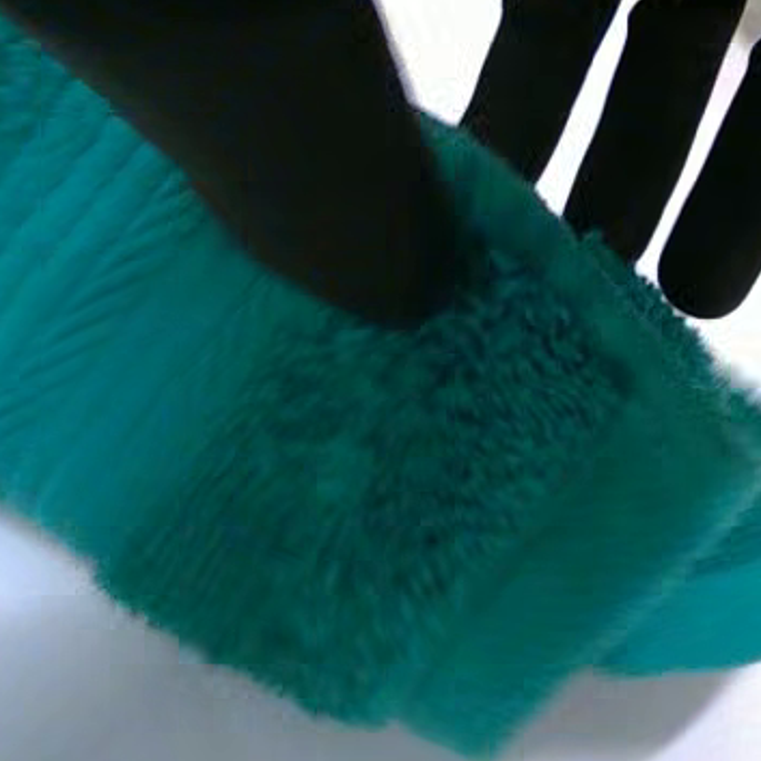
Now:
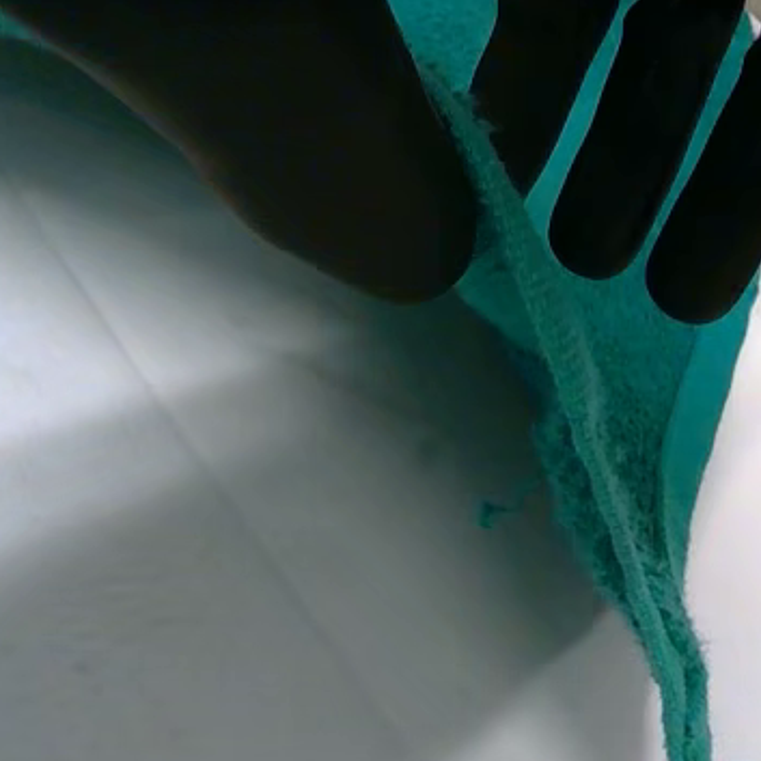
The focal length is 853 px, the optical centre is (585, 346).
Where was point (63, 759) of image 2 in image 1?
out of view
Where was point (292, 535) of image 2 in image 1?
[255, 706]
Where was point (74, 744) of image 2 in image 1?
out of view
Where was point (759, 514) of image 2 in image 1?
out of view
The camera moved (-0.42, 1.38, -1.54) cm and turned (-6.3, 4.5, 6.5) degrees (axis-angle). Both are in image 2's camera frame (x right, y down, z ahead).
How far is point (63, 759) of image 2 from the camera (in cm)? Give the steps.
Match in image 1: out of view, so can't triangulate
Estimated depth ≈ 11.3 cm
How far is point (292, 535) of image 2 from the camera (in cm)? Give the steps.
Match in image 1: (255, 706)
Lens distortion: small
With the camera's turn undone = (255, 706) rotated by (6.3, -4.5, -6.5) degrees = (229, 647)
Shift in y = 647 − 535 = 112 px
Pixels from centre = 647 − 346 = 301 px
Depth = (focal length × move down − pixels from centre × move ahead) / shift = (853 × 1.38 − 301 × (-1.54)) / 112 = (1177.14 − (-463.54)) / 112 = 1640.68 / 112 = 14.6 cm
